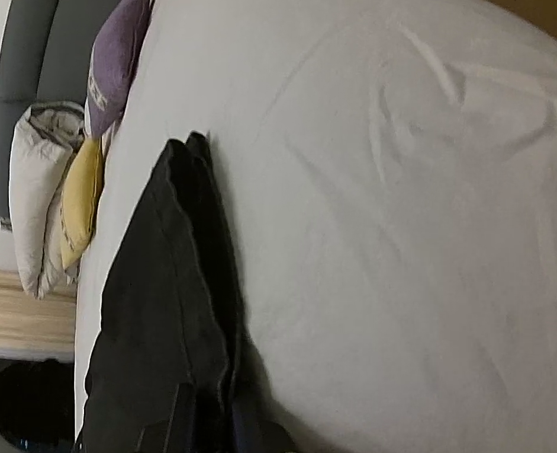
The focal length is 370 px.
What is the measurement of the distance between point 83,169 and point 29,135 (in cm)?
67.1

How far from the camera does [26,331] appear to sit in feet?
7.355

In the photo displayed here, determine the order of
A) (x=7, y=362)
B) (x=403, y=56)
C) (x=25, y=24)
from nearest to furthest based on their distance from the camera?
1. (x=403, y=56)
2. (x=25, y=24)
3. (x=7, y=362)

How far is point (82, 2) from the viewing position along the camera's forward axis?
131.8cm

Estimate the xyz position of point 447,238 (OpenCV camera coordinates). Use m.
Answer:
(0.051, 0.001, 0.100)

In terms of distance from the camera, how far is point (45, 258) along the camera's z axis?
1563 mm

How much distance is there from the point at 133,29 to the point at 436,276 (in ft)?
2.874

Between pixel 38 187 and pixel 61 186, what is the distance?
110mm

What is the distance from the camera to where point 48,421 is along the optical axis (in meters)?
1.669

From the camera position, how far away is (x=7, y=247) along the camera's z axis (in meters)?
2.227

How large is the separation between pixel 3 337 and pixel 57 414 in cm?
90.9

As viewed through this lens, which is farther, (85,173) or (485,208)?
(85,173)

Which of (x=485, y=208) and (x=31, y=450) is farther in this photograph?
(x=31, y=450)

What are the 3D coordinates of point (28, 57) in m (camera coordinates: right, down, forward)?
(-1.190, -0.943, 1.389)

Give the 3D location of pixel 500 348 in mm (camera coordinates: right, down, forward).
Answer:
(59, 27, 78)

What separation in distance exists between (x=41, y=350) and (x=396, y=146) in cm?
294.9

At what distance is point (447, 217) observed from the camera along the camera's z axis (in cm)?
10.2

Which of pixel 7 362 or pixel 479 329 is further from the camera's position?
pixel 7 362

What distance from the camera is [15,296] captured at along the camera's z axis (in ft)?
7.675

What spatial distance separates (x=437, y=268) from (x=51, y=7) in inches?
76.42

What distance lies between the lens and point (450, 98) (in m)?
0.106

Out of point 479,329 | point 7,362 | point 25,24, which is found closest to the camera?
point 479,329

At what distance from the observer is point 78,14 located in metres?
1.347
